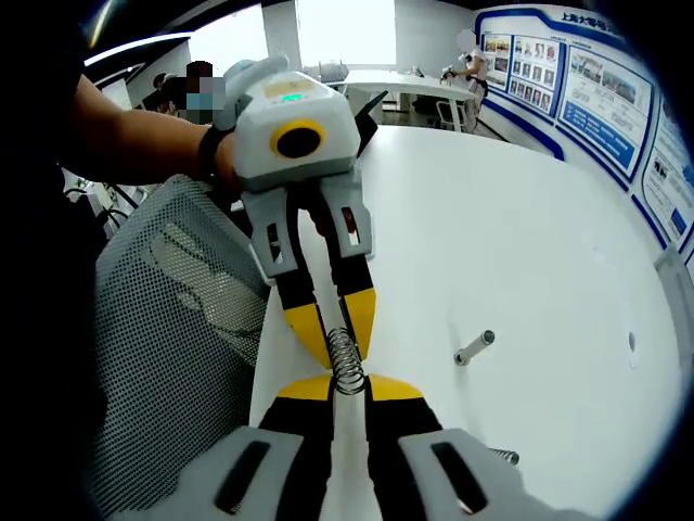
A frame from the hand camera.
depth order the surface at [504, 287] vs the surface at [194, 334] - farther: the surface at [504, 287]
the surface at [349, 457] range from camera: 14.3 cm
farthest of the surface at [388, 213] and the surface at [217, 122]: the surface at [388, 213]
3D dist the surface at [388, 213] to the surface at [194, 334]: 28.5 cm
